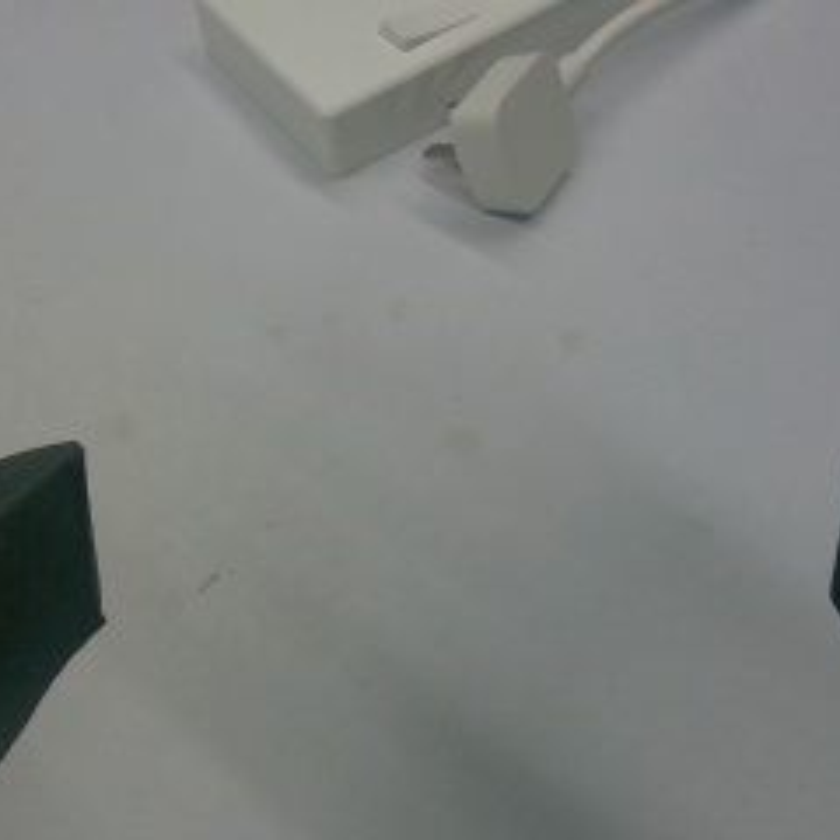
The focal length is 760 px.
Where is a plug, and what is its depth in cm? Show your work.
Position in the image: (502, 148)
Edges: (511, 57), (511, 215)
Size in pixels = 215 - 57 = 158 px
True size ≈ 4.3 cm
Depth = focal length · true size / size in pixels = 760 · 4.3 / 158 = 20.7 cm
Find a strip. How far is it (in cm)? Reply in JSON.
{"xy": [386, 61], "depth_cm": 23.0}
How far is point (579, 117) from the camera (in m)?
0.249
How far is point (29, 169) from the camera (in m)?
0.251
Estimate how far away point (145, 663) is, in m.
0.168
